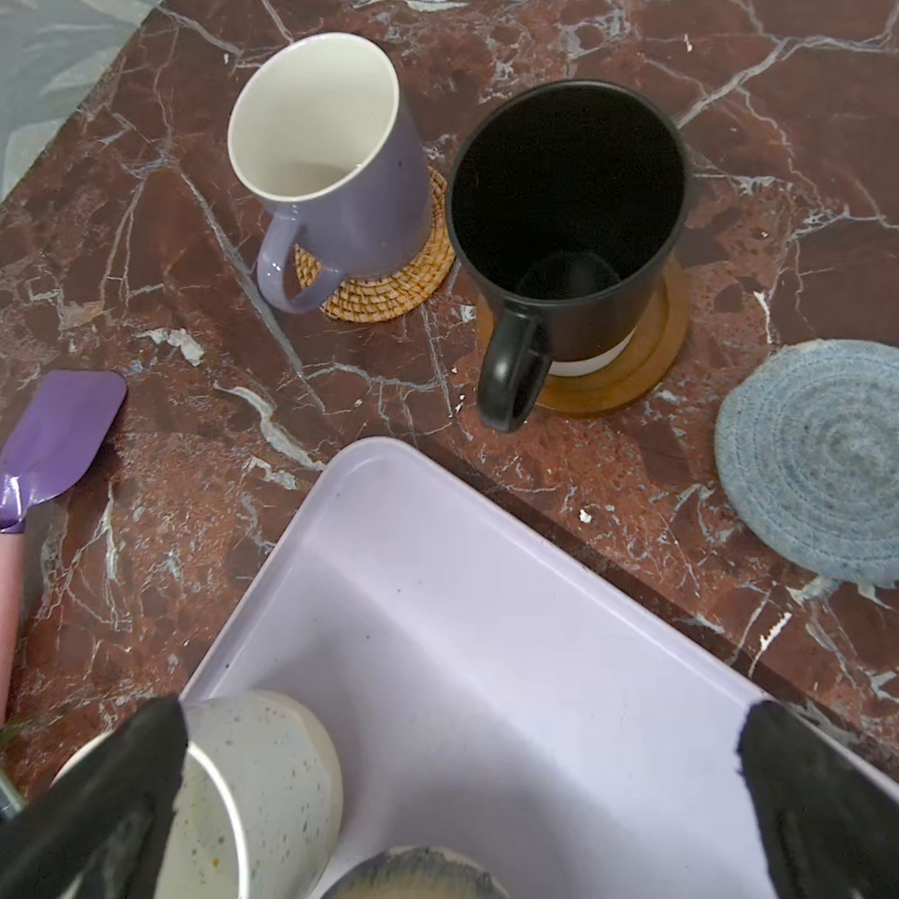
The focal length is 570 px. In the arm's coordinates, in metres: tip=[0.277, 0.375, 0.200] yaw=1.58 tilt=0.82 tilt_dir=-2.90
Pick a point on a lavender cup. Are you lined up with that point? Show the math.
Lavender cup: at (327, 154)
Going straight down, the gripper lands at: (542, 645)
Error right in the image ~ -0.110 m
Error up in the image ~ 0.254 m
Image right, in the arm's axes = (cos(yaw), sin(yaw)) = (cos(1.58), sin(1.58)) = (-0.009, 1.000)
Image up, in the arm's axes = (-sin(yaw), cos(yaw)) = (-1.000, -0.009)
Move = error right * image right + error up * image up = -0.110 * (-0.009, 1.000) + 0.254 * (-1.000, -0.009) = (-0.253, -0.112) m
New position = tip + move = (0.277, 0.375) + (-0.253, -0.112) = (0.024, 0.263) m
Length of the move = sqrt((-0.253)**2 + (-0.112)**2) = 0.277 m
Lined up (within 0.02 m)? 0.277 >= 0.02, so no
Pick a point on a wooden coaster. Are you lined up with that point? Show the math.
Wooden coaster: at (605, 390)
Going straight down, the gripper lands at: (542, 645)
Error right in the image ~ 0.038 m
Error up in the image ~ 0.113 m
Image right, in the arm's axes = (cos(yaw), sin(yaw)) = (cos(1.58), sin(1.58)) = (-0.009, 1.000)
Image up, in the arm's axes = (-sin(yaw), cos(yaw)) = (-1.000, -0.009)
Move = error right * image right + error up * image up = 0.038 * (-0.009, 1.000) + 0.113 * (-1.000, -0.009) = (-0.113, 0.037) m
New position = tip + move = (0.277, 0.375) + (-0.113, 0.037) = (0.164, 0.412) m
Length of the move = sqrt((-0.113)**2 + 0.037**2) = 0.119 m
Lined up (within 0.02 m)? 0.119 >= 0.02, so no
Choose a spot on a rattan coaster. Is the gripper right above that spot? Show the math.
Rattan coaster: at (372, 300)
Going straight down, the gripper lands at: (542, 645)
Error right in the image ~ -0.090 m
Error up in the image ~ 0.178 m
Image right, in the arm's axes = (cos(yaw), sin(yaw)) = (cos(1.58), sin(1.58)) = (-0.009, 1.000)
Image up, in the arm's axes = (-sin(yaw), cos(yaw)) = (-1.000, -0.009)
Move = error right * image right + error up * image up = -0.090 * (-0.009, 1.000) + 0.178 * (-1.000, -0.009) = (-0.177, -0.092) m
New position = tip + move = (0.277, 0.375) + (-0.177, -0.092) = (0.100, 0.283) m
Length of the move = sqrt((-0.177)**2 + (-0.092)**2) = 0.199 m
Lined up (within 0.02 m)? 0.199 >= 0.02, so no
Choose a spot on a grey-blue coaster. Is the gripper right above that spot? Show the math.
Grey-blue coaster: at (850, 438)
Going straight down, the gripper lands at: (542, 645)
Error right in the image ~ 0.145 m
Error up in the image ~ 0.084 m
Image right, in the arm's axes = (cos(yaw), sin(yaw)) = (cos(1.58), sin(1.58)) = (-0.009, 1.000)
Image up, in the arm's axes = (-sin(yaw), cos(yaw)) = (-1.000, -0.009)
Move = error right * image right + error up * image up = 0.145 * (-0.009, 1.000) + 0.084 * (-1.000, -0.009) = (-0.085, 0.144) m
New position = tip + move = (0.277, 0.375) + (-0.085, 0.144) = (0.192, 0.519) m
Length of the move = sqrt((-0.085)**2 + 0.144**2) = 0.167 m
Lined up (within 0.02 m)? 0.167 >= 0.02, so no
